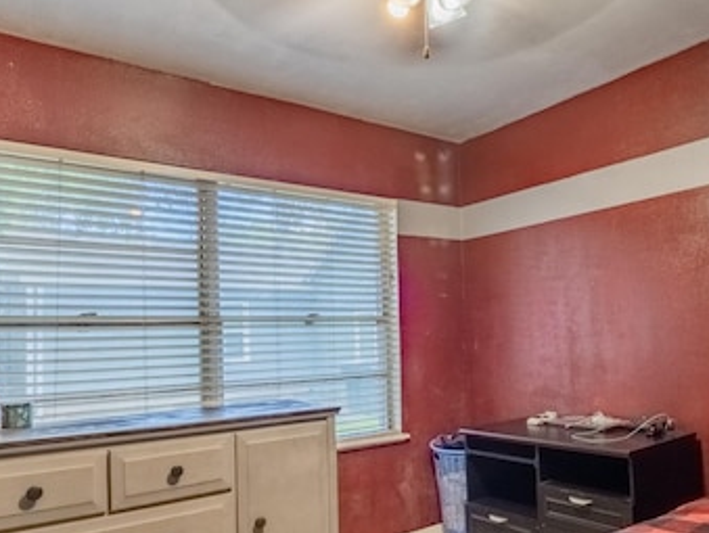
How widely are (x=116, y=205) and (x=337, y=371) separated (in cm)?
139

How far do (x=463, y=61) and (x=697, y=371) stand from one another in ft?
5.96

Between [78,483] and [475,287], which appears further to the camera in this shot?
[475,287]

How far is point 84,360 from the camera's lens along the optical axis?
9.33 ft

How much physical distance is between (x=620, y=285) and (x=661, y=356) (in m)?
0.43

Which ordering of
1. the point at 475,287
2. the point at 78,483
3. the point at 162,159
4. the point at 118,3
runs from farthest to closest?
the point at 475,287 → the point at 162,159 → the point at 118,3 → the point at 78,483

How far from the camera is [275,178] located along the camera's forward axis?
343 cm

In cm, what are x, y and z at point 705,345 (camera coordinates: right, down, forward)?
(160, 36, 258)

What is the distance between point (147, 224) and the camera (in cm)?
306

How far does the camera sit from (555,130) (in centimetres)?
347

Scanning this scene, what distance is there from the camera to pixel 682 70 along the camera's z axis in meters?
2.81

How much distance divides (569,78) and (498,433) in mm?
1844

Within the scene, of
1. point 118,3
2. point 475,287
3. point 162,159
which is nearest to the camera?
point 118,3

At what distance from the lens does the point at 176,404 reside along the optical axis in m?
3.01

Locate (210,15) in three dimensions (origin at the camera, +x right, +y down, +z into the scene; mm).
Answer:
(-542, -973, 2672)

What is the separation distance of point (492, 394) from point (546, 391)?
44 centimetres

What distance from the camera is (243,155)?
11.0 ft

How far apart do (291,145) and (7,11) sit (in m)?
1.31

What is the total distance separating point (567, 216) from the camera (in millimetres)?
3330

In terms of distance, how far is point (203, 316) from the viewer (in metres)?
3.15

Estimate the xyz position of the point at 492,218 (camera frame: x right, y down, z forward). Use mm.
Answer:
(882, -292, 3824)

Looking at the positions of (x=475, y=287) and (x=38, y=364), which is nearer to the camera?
(x=38, y=364)

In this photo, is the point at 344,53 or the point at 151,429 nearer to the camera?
the point at 151,429
